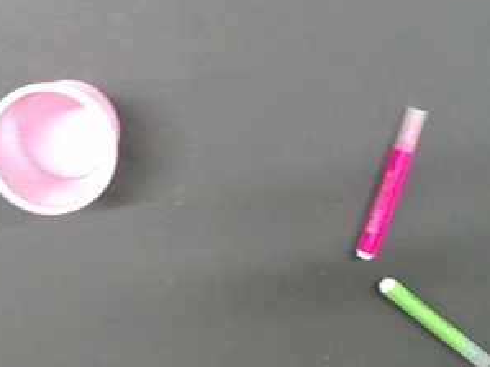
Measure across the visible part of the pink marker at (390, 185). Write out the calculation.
Real size ≈ 13.1 cm
Edges: (364, 257), (418, 110)
Size in the image = √((418 - 364)² + (257 - 110)²) = 157 px
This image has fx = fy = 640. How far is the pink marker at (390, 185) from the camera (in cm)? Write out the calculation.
Distance = focal length × real size / size in the image = 640 × 13.1 / 157 = 53.4 cm
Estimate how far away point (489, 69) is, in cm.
51.2
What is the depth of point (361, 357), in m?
0.589
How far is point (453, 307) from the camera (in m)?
0.575
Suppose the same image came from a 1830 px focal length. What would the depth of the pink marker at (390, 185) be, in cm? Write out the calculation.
Distance = focal length × real size / size in the image = 1830 × 13.1 / 157 = 152.7 cm
